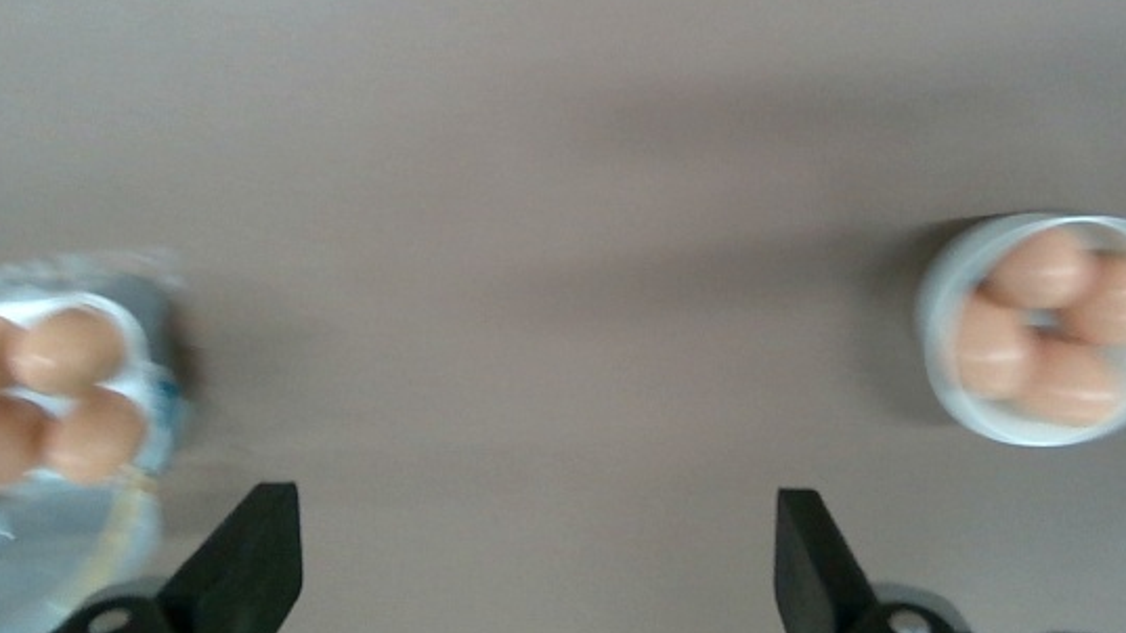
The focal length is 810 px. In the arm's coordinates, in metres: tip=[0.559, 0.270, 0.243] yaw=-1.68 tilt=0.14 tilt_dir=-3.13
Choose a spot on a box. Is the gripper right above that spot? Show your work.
Box: at (38, 399)
Where the gripper would land: (562, 204)
Error right in the image: about -0.259 m
Error up in the image: about -0.086 m
Image right, in the arm's axes = (cos(yaw), sin(yaw)) = (cos(-1.68), sin(-1.68)) = (-0.109, -0.994)
Image up, in the arm's axes = (-sin(yaw), cos(yaw)) = (0.994, -0.109)
Move = error right * image right + error up * image up = -0.259 * (-0.109, -0.994) + (-0.086) * (0.994, -0.109) = (-0.057, 0.267) m
Goal = tip + move = (0.559, 0.270) + (-0.057, 0.267) = (0.502, 0.537) m
Distance to move = sqrt((-0.057)^2 + 0.267^2) = 0.273 m
Lined up (within 0.02 m)? 0.273 >= 0.02, so no
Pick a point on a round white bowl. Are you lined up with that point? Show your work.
Round white bowl: at (1055, 325)
Where the gripper would land: (562, 204)
Error right in the image: about 0.244 m
Error up in the image: about -0.062 m
Image right, in the arm's axes = (cos(yaw), sin(yaw)) = (cos(-1.68), sin(-1.68)) = (-0.109, -0.994)
Image up, in the arm's axes = (-sin(yaw), cos(yaw)) = (0.994, -0.109)
Move = error right * image right + error up * image up = 0.244 * (-0.109, -0.994) + (-0.062) * (0.994, -0.109) = (-0.088, -0.236) m
Goal = tip + move = (0.559, 0.270) + (-0.088, -0.236) = (0.471, 0.034) m
Distance to move = sqrt((-0.088)^2 + (-0.236)^2) = 0.252 m
Lined up (within 0.02 m)? 0.252 >= 0.02, so no
